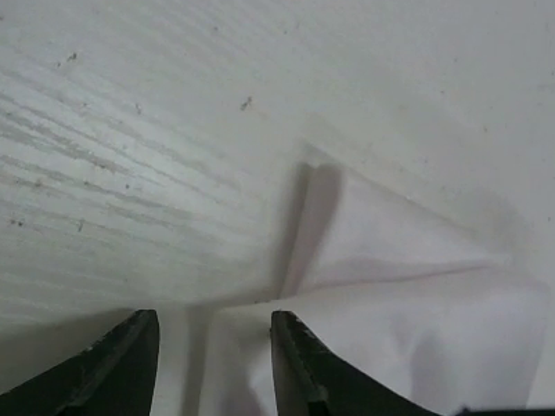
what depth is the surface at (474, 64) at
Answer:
0.259m
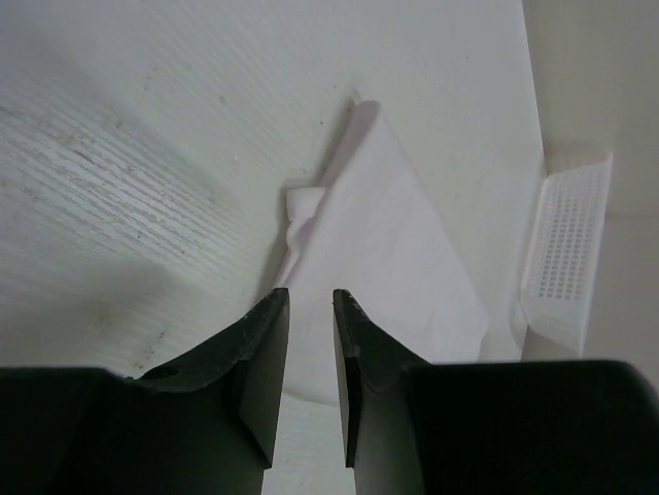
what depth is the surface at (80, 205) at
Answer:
0.127m
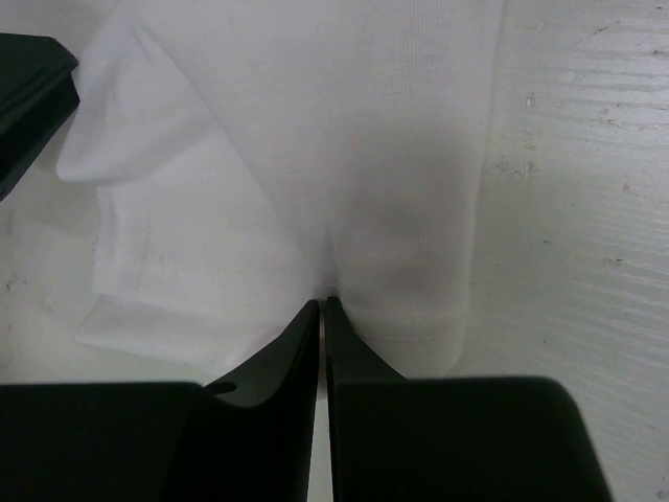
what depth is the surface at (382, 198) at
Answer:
0.141m
